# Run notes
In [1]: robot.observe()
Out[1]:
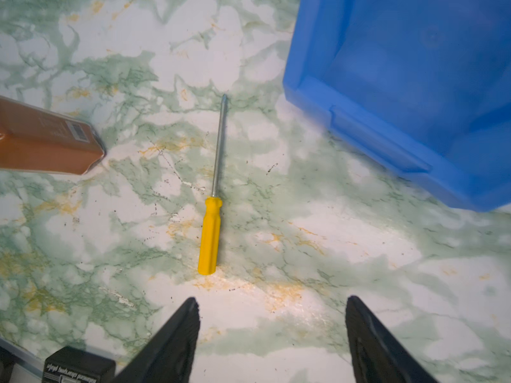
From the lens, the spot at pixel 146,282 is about 0.235m away.
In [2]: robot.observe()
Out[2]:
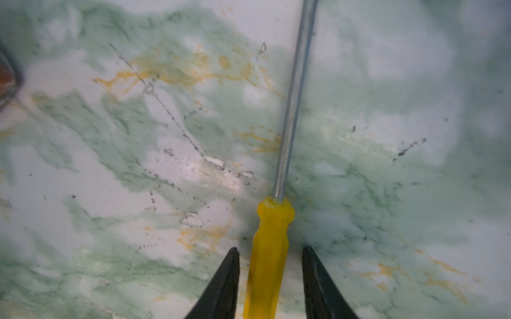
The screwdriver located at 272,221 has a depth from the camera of 0.082m.
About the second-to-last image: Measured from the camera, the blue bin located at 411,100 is 0.189m away.
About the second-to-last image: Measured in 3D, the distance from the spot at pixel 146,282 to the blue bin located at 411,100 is 0.312m.
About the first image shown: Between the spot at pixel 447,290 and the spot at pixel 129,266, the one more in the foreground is the spot at pixel 447,290.
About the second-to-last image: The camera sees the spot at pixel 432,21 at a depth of 0.186m.
